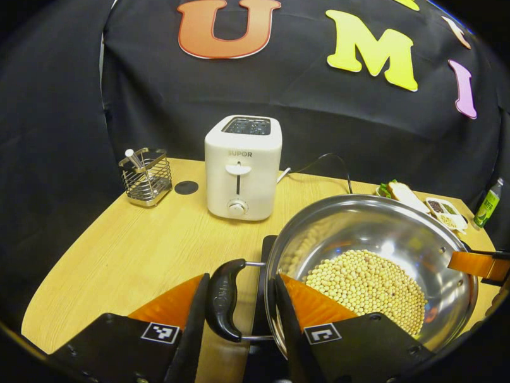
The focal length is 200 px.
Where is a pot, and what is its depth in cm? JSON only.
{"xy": [349, 222], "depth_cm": 22.9}
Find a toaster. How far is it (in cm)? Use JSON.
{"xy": [245, 140], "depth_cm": 27.7}
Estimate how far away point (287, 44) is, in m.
0.424
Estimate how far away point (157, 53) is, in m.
0.410
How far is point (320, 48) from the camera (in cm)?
42.2
